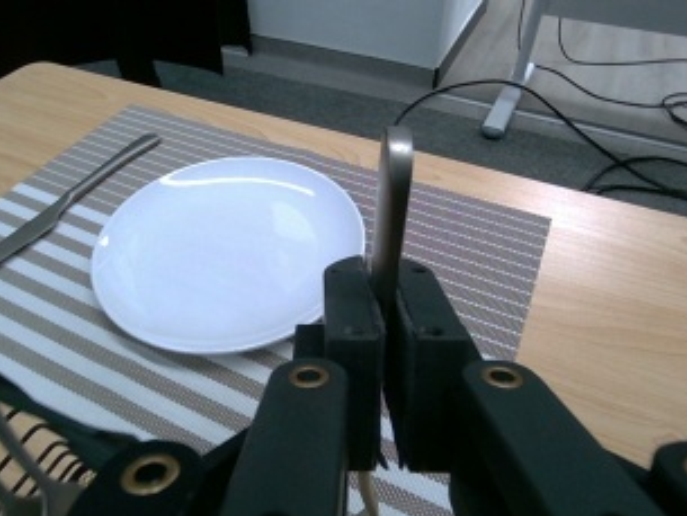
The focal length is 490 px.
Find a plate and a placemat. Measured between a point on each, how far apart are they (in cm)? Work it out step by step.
Plate: pixel (219, 244), depth ≈ 38.2 cm
Placemat: pixel (136, 388), depth ≈ 30.6 cm
Gap in the image plane ≈ 10.1 cm
Depth gap = 38.2 - 30.6 = 7.6 cm
Distance = √(gap in the image plane² + depth gap²) = √(10.1² + 7.6²) = 12.6 cm
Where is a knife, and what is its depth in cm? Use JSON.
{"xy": [43, 221], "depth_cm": 40.6}
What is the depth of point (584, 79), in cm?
173.1
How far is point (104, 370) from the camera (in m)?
0.32
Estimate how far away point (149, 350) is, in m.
0.32
